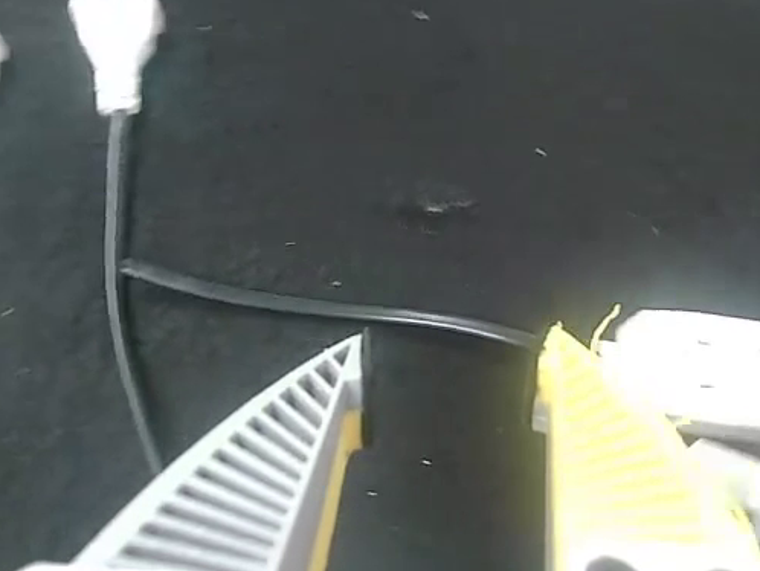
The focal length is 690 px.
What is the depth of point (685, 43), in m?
0.27
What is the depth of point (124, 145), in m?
0.21
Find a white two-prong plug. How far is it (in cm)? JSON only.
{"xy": [118, 25], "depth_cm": 22.2}
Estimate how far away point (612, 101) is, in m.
0.25
